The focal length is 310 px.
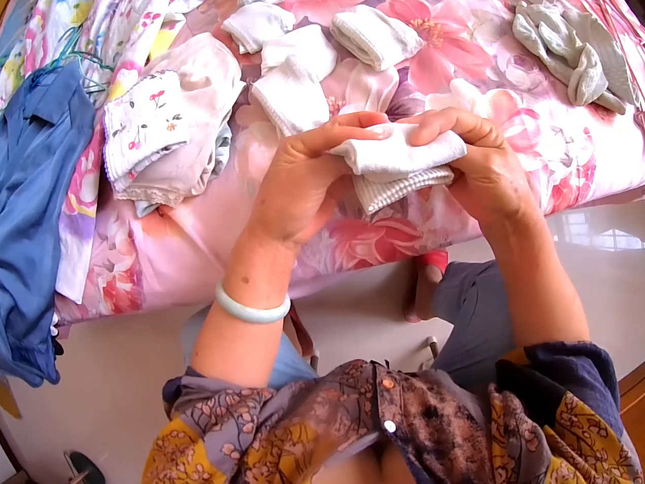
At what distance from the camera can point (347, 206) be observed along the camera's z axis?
0.319m

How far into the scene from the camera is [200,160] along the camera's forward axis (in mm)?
306

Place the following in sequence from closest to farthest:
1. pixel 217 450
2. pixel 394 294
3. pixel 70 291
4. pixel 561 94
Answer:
pixel 217 450 → pixel 561 94 → pixel 70 291 → pixel 394 294

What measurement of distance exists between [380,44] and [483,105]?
0.135 metres

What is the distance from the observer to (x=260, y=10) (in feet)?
1.032

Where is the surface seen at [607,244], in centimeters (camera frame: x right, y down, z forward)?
(232.1, 3.8, 174.9)

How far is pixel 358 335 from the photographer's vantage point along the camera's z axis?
839mm

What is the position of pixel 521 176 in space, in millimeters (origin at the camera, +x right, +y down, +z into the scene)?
(167, -54, 220)

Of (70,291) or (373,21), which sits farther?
(70,291)

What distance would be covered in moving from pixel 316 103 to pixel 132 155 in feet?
0.658

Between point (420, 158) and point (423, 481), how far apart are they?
0.770 ft

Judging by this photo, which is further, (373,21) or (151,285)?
(151,285)

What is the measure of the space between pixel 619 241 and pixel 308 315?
8.705 ft

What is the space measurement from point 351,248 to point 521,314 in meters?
0.203

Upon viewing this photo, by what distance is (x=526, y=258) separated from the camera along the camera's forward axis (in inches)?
9.84

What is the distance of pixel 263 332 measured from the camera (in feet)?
0.988

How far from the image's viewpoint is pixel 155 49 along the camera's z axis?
338mm

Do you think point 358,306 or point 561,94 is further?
point 358,306

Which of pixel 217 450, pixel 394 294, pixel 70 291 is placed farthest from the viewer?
pixel 394 294

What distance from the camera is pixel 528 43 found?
280mm

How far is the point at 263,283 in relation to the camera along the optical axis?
0.282m

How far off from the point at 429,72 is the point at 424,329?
2.212ft

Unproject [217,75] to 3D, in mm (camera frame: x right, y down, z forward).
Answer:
(-123, -193, 313)
